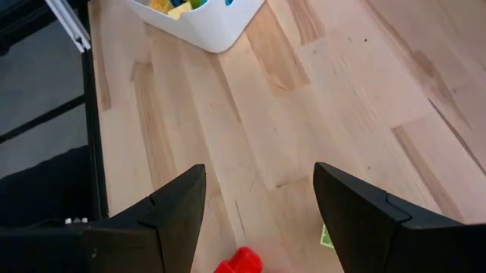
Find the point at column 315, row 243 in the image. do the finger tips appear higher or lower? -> higher
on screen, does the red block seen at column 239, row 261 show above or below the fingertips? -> below
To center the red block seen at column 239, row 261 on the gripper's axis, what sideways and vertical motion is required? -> left: 1.2cm, down: 12.1cm
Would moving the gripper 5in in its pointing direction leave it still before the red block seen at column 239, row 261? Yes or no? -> no
